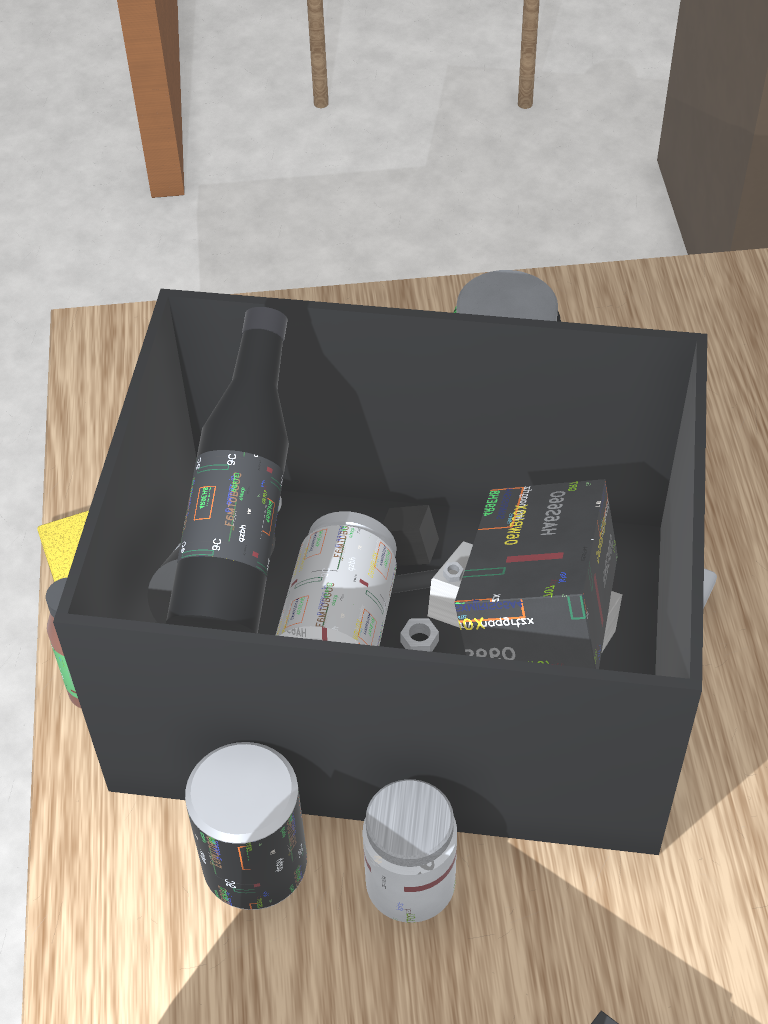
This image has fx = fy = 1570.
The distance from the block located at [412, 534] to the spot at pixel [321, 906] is 300 millimeters.
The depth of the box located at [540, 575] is 1052 millimeters.
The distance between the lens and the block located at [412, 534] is 1234 millimeters.
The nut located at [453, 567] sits 1138 millimeters from the camera.
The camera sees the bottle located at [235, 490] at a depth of 1029 millimeters.
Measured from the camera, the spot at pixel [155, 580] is 1080 millimeters away.
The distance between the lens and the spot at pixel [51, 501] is 1322 millimeters.
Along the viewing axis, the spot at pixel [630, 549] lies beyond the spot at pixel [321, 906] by 182 millimeters.
